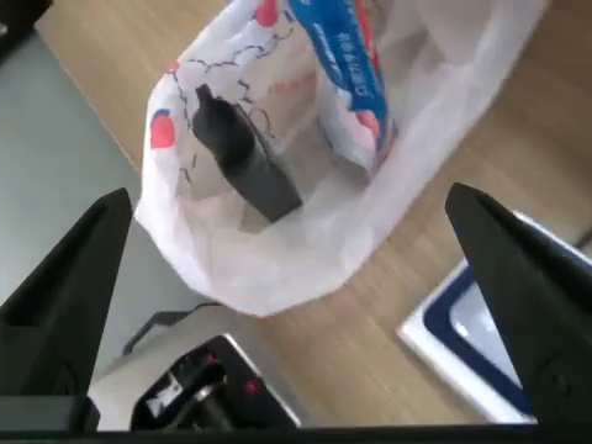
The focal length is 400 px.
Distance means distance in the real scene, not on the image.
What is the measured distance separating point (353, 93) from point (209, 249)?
0.497 feet

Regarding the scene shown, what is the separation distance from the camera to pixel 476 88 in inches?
11.51

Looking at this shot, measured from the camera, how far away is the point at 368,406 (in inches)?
11.12

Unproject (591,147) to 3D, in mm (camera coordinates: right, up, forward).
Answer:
(208, 53, 305)

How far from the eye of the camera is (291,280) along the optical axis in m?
0.27

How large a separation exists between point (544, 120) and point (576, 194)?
6.1 centimetres

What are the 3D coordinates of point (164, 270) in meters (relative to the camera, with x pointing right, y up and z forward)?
(-0.393, -0.145, 1.168)

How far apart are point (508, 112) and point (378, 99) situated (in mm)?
122

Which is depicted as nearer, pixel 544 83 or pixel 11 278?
pixel 544 83

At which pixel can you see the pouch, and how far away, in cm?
(348, 74), 26.1 cm

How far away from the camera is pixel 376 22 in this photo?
13.35 inches

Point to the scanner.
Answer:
(480, 333)

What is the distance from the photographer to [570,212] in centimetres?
29.4

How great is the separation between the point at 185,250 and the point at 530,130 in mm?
269

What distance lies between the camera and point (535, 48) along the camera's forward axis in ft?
1.10

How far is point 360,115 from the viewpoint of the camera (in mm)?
280

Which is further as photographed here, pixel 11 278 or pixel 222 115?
pixel 11 278

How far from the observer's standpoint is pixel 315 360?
0.30m

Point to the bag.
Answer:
(269,252)
